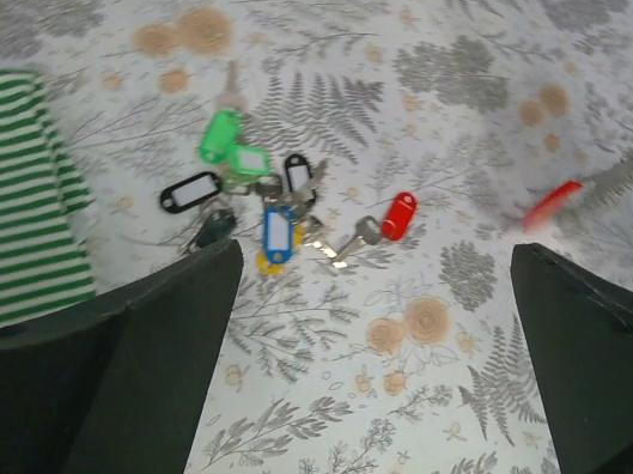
From the end effector fingertips to the striped cloth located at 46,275 it is 27 centimeters.
To bring the tool in line with the red-tagged key located at 400,216, nudge it right.
Along where the gripper points, the separation between its tips and the red-tagged key located at 400,216 is 17 centimeters.
